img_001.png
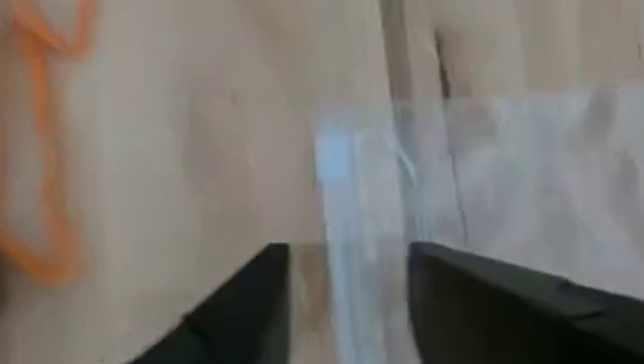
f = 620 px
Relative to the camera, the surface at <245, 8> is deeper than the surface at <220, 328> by 0.116m.
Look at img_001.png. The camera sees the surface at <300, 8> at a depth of 0.190m.
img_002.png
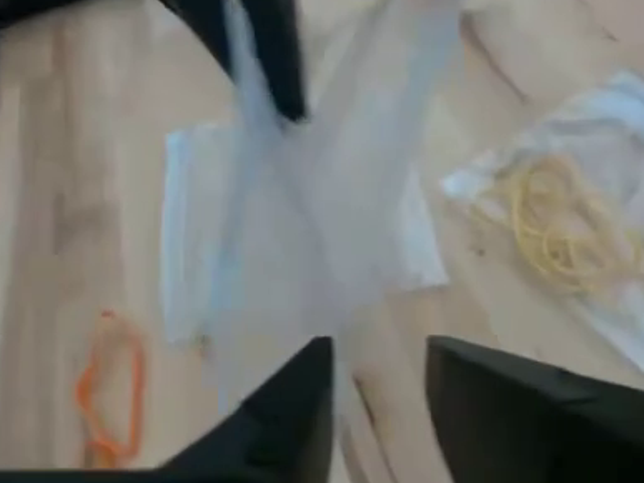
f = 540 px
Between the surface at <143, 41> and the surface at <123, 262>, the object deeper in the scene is the surface at <143, 41>.
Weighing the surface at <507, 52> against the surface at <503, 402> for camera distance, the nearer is the surface at <503, 402>.
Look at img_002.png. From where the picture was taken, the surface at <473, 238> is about 0.289m away.
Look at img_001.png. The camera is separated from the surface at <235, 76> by 0.186m.
